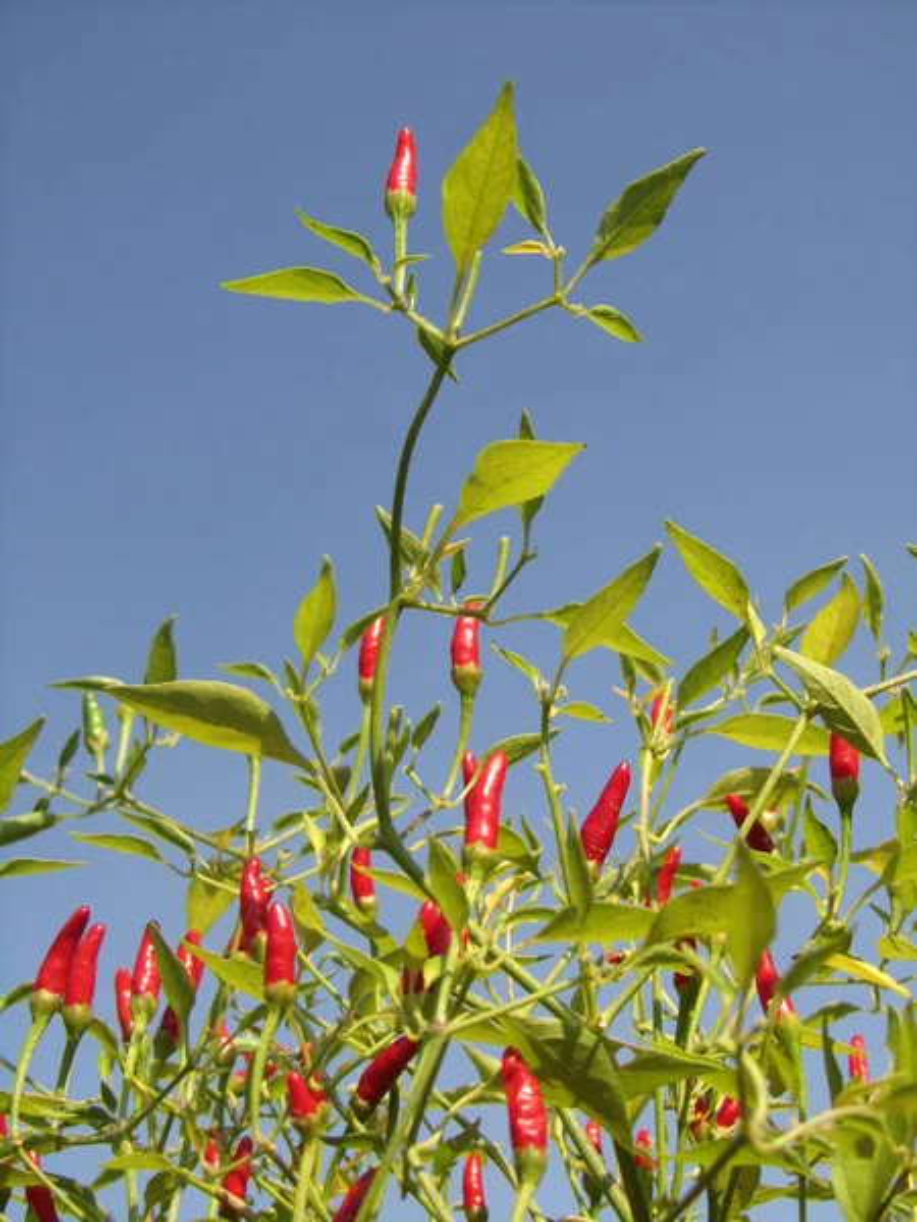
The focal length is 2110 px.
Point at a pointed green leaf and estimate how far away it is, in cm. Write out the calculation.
Location: (481, 184)
Opposite edges: (457, 275), (510, 82)
Size in pixels = sqrt((510 - 457)^2 + (275 - 82)^2) = 200 px
Physical size: about 4.6 cm
Depth = focal length * physical size / size in pixels = 2110 * 4.6 / 200 = 48.5 cm
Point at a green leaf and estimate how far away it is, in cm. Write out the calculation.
Location: (214, 717)
Opposite edges: (106, 689), (306, 760)
Size in pixels = sqrt((306 - 106)^2 + (760 - 689)^2) = 212 px
Physical size: about 5.1 cm
Depth = focal length * physical size / size in pixels = 2110 * 5.1 / 212 = 50.8 cm
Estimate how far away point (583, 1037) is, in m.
0.468
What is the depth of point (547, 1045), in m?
0.467
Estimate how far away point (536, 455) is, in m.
0.502
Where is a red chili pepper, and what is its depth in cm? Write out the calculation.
Location: (524, 1119)
Opposite edges: (514, 1049), (534, 1182)
Size in pixels = sqrt((534 - 514)^2 + (1182 - 1049)^2) = 134 px
Physical size: about 3.0 cm
Depth = focal length * physical size / size in pixels = 2110 * 3.0 / 134 = 47.2 cm
